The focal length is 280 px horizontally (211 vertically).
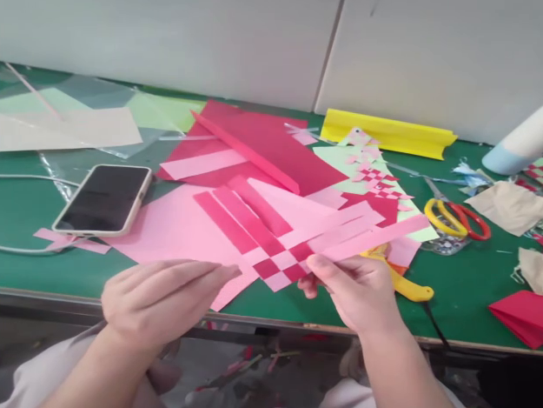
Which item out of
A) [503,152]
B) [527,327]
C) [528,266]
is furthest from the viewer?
[503,152]

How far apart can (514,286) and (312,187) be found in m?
0.354

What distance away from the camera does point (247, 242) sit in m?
0.232

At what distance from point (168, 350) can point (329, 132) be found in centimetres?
75.2

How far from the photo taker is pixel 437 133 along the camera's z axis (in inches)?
22.53

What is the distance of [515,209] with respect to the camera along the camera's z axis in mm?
462

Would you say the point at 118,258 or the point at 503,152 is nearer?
the point at 118,258

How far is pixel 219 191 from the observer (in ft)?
0.929

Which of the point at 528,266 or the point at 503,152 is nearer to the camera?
the point at 528,266

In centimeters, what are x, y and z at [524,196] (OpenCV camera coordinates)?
(45.6, -2.0, 47.5)

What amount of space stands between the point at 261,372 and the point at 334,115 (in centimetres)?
97.1

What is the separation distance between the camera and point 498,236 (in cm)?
42.3

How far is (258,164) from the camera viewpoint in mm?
496

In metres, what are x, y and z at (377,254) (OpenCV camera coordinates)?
(0.141, 0.088, 0.348)

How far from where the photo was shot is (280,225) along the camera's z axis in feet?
0.783

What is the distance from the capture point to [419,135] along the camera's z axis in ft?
1.857

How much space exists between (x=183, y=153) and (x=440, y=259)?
0.462 meters

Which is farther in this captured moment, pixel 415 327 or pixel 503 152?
pixel 503 152

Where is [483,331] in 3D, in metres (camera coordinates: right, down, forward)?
(0.265, 0.207, 0.294)

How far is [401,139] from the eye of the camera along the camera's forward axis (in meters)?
0.563

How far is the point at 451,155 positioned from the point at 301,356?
2.868ft

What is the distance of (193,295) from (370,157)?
47.2cm

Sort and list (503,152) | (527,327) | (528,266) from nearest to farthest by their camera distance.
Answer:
(527,327)
(528,266)
(503,152)
